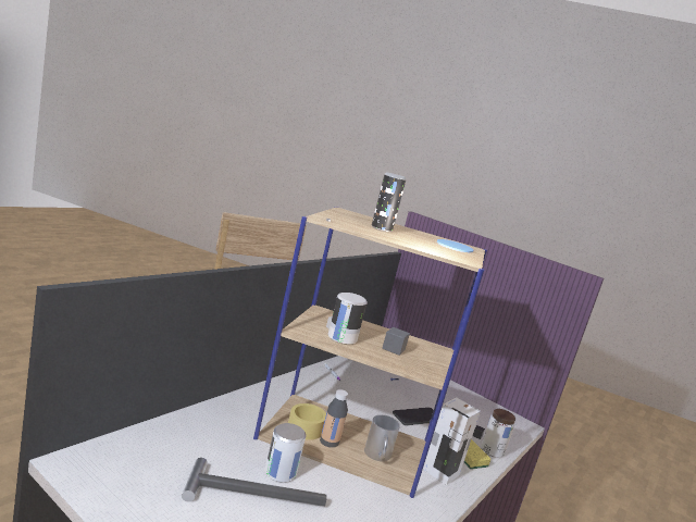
The Euclidean distance from pixel (508, 429) to the can seen at (388, 202) measures 0.7 meters.
Along the camera's viewing axis, the box seen at (451, 440) is 1.3 meters out.
The distance from the camera to the can seen at (388, 202) comes out to 1.3 meters.
In camera coordinates, the jar seen at (498, 433) has a depth of 1.5 meters.
